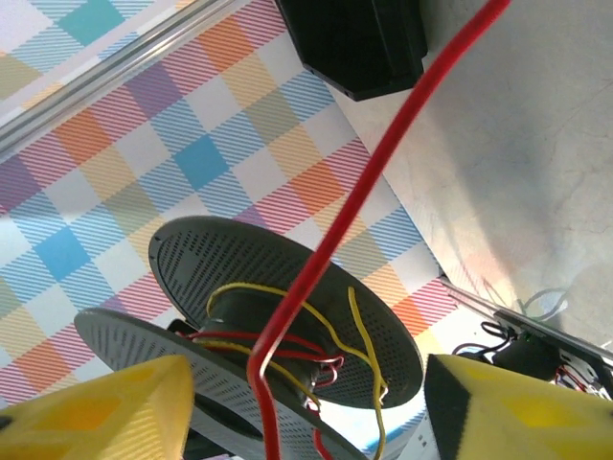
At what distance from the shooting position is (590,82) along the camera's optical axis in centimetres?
22.4

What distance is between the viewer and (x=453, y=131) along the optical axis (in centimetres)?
40.2

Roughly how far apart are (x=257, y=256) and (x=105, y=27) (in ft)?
2.228

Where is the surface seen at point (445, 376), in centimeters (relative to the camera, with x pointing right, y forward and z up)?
(3.0, 7.9, -3.0)

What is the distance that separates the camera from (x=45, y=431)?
0.199 ft

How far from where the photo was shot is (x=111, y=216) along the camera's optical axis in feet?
2.580

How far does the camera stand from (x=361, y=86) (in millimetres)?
368

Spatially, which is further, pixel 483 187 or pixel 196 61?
pixel 196 61

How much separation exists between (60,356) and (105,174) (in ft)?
1.323

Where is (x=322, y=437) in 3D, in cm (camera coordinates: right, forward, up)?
(0.8, 14.3, -7.9)

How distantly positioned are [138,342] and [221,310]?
2.58 inches

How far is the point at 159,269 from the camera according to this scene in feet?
0.866

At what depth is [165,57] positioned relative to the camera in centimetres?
76.9

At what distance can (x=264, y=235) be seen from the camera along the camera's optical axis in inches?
7.08

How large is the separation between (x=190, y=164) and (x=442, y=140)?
1.742 ft

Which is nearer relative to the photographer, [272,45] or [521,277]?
[521,277]

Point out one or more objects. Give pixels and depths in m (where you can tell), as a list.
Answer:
- red cable (374, 163)
- spool (251, 312): 0.209 m

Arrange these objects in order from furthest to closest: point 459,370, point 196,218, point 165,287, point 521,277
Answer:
1. point 521,277
2. point 165,287
3. point 196,218
4. point 459,370
